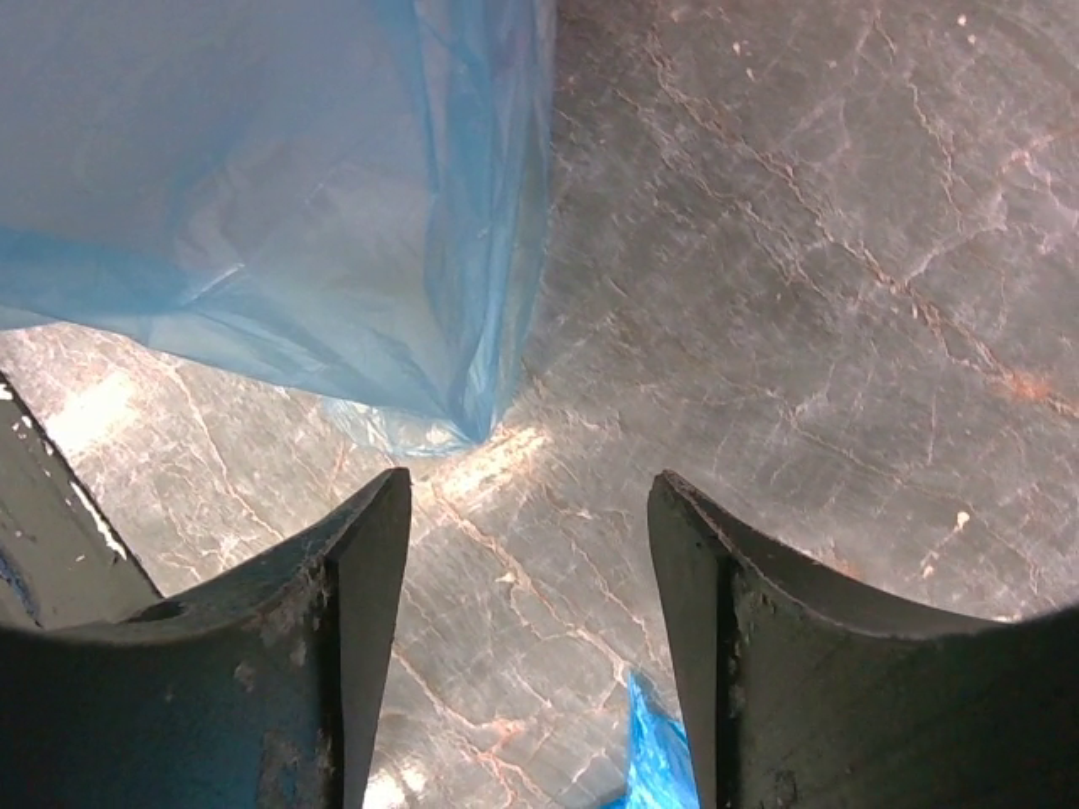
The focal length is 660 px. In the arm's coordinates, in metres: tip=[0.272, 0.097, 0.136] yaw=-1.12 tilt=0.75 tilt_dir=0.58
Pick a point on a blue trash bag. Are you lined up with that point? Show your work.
Blue trash bag: pixel (661, 767)
Going straight down, the gripper lands at: (566, 405)
Error right in the image ≈ 0.040 m
Error up in the image ≈ -0.155 m
Image right, in the arm's axes = (cos(yaw), sin(yaw)) = (cos(-1.12), sin(-1.12)) = (0.436, -0.900)
Image up, in the arm's axes = (-sin(yaw), cos(yaw)) = (0.900, 0.436)
Move = error right · image right + error up · image up = 0.040 · (0.436, -0.900) + (-0.155) · (0.900, 0.436) = (-0.122, -0.104) m
Target = tip + move = (0.272, 0.097) + (-0.122, -0.104) = (0.150, -0.007) m
Distance to move = √((-0.122)² + (-0.104)²) = 0.160 m
Lined up (within 0.02 m)? 0.160 ≥ 0.02, so no
